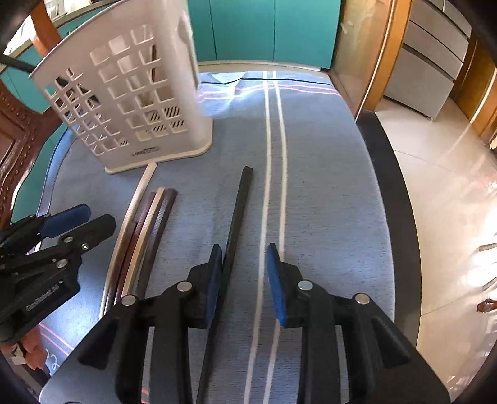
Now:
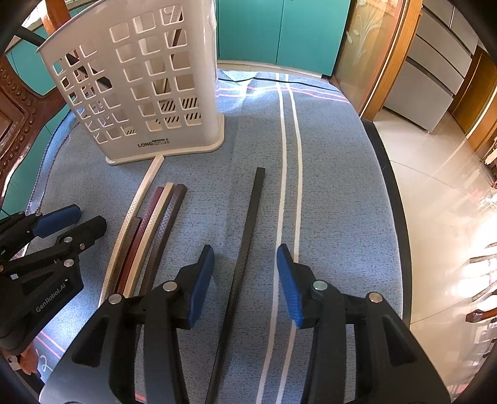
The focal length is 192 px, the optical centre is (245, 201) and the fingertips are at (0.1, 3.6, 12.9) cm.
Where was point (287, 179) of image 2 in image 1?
[272, 176]
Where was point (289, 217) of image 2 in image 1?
[273, 213]
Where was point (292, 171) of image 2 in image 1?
[276, 168]
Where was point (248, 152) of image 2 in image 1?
[235, 153]
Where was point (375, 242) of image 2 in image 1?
[363, 236]
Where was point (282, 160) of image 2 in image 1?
[267, 158]
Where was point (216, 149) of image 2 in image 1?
[204, 153]
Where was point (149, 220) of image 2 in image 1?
[144, 223]
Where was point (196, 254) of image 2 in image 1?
[186, 253]
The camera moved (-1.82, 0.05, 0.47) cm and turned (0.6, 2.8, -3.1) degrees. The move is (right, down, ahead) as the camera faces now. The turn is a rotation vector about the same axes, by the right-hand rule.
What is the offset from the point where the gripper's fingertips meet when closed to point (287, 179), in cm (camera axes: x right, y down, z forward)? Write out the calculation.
In image 1: (272, 176)
Lens distortion: small
Without the rotation = (272, 176) rotated by (-0.6, -2.8, 3.1) degrees = (264, 179)
Parallax in x = 264 - 287 = -23 px
Pixels from centre = 264 - 245 = 19 px
Depth = (focal length * move right - pixels from centre * move ahead) / parallax = (192 * (-1.82) - 19 * 0.47) / (-23) = (-349.44 - 8.93) / (-23) = -358.37 / (-23) = 15.6 cm
Right of the camera = (x - centre x) * depth / focal length = (287 - 245) * 15.6 / 192 = 3.4 cm
Down from the camera = (y - centre y) * depth / focal length = (179 - 201) * 15.6 / 192 = -1.8 cm
From the fingertips = (right, down, depth) - fingertips = (3.4, -1.8, 15.6) - (0.1, 3.6, 12.9) = (3.3, -5.4, 2.7) cm
Between the fingers? no
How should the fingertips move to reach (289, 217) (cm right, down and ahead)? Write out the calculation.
In image 1: (273, 213)
Lens distortion: small
Without the rotation = (273, 213) rotated by (-0.6, -2.8, 3.1) degrees = (263, 216)
Parallax in x = 263 - 289 = -26 px
Pixels from centre = 263 - 245 = 18 px
Depth = (focal length * move right - pixels from centre * move ahead) / parallax = (192 * (-1.82) - 18 * 0.47) / (-26) = (-349.44 - 8.46) / (-26) = -357.9 / (-26) = 13.8 cm
Right of the camera = (x - centre x) * depth / focal length = (289 - 245) * 13.8 / 192 = 3.2 cm
Down from the camera = (y - centre y) * depth / focal length = (217 - 201) * 13.8 / 192 = 1.2 cm
From the fingertips = (right, down, depth) - fingertips = (3.2, 1.2, 13.8) - (0.1, 3.6, 12.9) = (3.1, -2.4, 0.9) cm
Between the fingers? no
